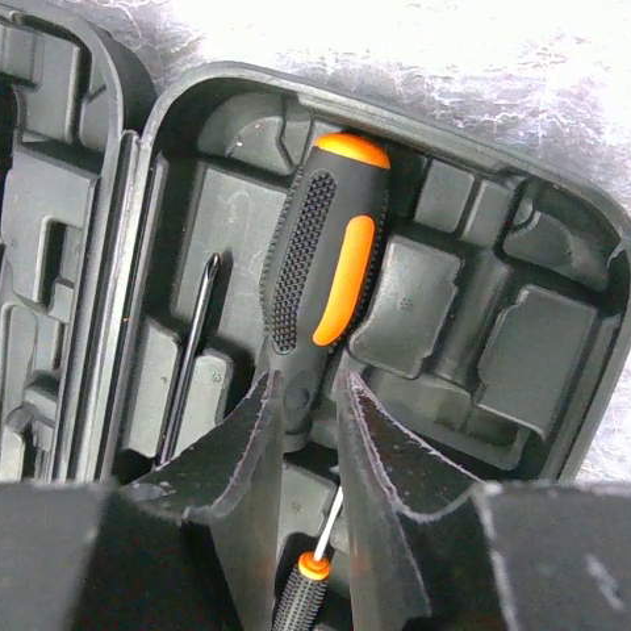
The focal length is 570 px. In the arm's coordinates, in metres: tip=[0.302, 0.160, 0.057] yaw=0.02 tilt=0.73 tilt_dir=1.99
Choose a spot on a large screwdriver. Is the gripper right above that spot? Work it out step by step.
Large screwdriver: pixel (324, 253)
Going straight down, the gripper lands at: (340, 354)
Gap right in the image ≈ -0.001 m
Gap up in the image ≈ 0.032 m
Image right, in the arm's axes = (cos(yaw), sin(yaw)) = (cos(0.02), sin(0.02)) = (1.000, 0.020)
Image up, in the arm's axes = (-sin(yaw), cos(yaw)) = (-0.020, 1.000)
Move = gap right × image right + gap up × image up = -0.001 × (1.000, 0.020) + 0.032 × (-0.020, 1.000) = (-0.002, 0.032) m
Goal = tip + move = (0.302, 0.160) + (-0.002, 0.032) = (0.300, 0.192) m
Length of the move = √((-0.002)² + 0.032²) = 0.032 m
Lined up (within 0.02 m)? 0.032 ≥ 0.02, so no
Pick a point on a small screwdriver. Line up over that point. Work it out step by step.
Small screwdriver: pixel (300, 601)
Going straight down, the gripper lands at: (340, 354)
Gap right in the image ≈ -0.015 m
Gap up in the image ≈ -0.094 m
Image right, in the arm's axes = (cos(yaw), sin(yaw)) = (cos(0.02), sin(0.02)) = (1.000, 0.020)
Image up, in the arm's axes = (-sin(yaw), cos(yaw)) = (-0.020, 1.000)
Move = gap right × image right + gap up × image up = -0.015 × (1.000, 0.020) + (-0.094) × (-0.020, 1.000) = (-0.013, -0.094) m
Goal = tip + move = (0.302, 0.160) + (-0.013, -0.094) = (0.289, 0.066) m
Length of the move = √((-0.013)² + (-0.094)²) = 0.095 m
Lined up before the move (within 0.02 m)? 0.095 ≥ 0.02, so no
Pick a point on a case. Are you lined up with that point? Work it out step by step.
Case: pixel (21, 193)
Going straight down, the gripper lands at: (340, 354)
Gap right in the image ≈ -0.112 m
Gap up in the image ≈ 0.048 m
Image right, in the arm's axes = (cos(yaw), sin(yaw)) = (cos(0.02), sin(0.02)) = (1.000, 0.020)
Image up, in the arm's axes = (-sin(yaw), cos(yaw)) = (-0.020, 1.000)
Move = gap right × image right + gap up × image up = -0.112 × (1.000, 0.020) + 0.048 × (-0.020, 1.000) = (-0.113, 0.046) m
Goal = tip + move = (0.302, 0.160) + (-0.113, 0.046) = (0.189, 0.206) m
Length of the move = √((-0.113)² + 0.046²) = 0.122 m
Lined up (within 0.02 m)? 0.122 ≥ 0.02, so no
